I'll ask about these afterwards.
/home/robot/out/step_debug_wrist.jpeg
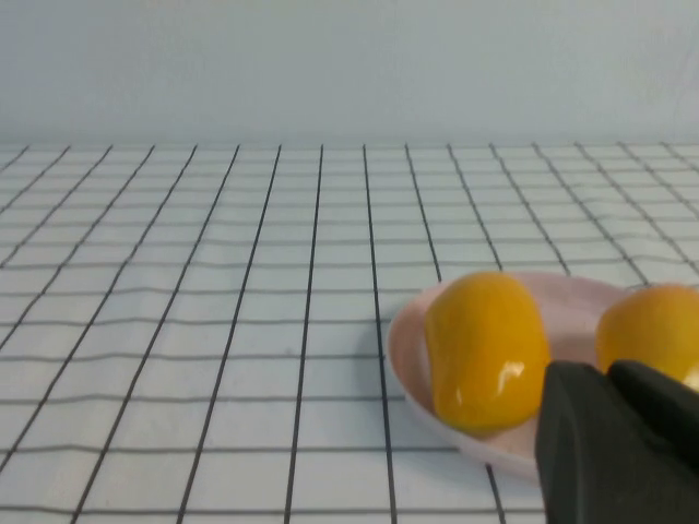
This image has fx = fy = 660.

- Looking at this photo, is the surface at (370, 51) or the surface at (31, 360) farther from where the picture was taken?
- It would be the surface at (370, 51).
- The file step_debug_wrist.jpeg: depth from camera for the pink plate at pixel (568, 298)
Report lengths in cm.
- I'd estimate 43.9 cm.
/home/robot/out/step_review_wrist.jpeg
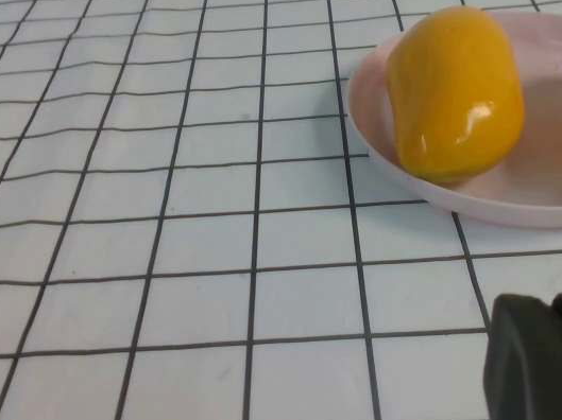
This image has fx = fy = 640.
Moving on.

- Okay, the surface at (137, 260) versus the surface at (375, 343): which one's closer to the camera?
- The surface at (375, 343).
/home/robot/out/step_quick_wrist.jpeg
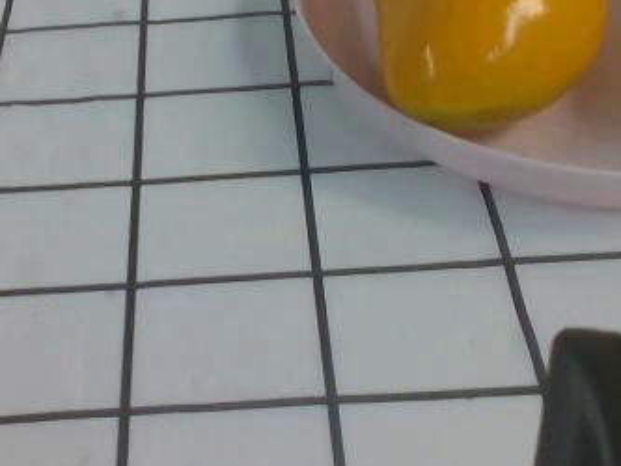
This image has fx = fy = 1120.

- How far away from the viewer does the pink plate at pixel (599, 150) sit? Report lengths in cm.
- I'd estimate 32.0 cm.
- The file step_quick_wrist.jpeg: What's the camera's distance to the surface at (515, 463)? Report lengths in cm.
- About 25.3 cm from the camera.
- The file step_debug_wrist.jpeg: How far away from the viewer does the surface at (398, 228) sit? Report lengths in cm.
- Around 55.6 cm.
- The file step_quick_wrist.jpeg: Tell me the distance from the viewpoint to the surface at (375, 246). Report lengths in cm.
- Looks like 29.9 cm.
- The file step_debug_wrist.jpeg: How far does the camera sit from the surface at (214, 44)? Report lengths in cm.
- 70.1 cm, roughly.
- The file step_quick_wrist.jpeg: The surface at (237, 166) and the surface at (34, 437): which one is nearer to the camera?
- The closer one is the surface at (34, 437).
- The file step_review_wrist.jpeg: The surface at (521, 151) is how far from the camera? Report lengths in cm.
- The camera is 33.2 cm from the surface at (521, 151).
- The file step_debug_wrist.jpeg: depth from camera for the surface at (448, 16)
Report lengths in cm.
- 67.8 cm or so.
